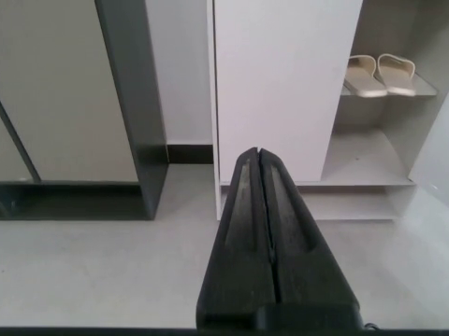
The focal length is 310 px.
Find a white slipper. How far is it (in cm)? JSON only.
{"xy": [396, 71], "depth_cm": 71.7}
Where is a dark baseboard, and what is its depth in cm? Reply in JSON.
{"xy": [192, 154], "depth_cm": 102.1}
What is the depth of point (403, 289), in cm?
73.0
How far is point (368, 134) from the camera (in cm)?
90.6
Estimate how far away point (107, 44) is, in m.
0.54
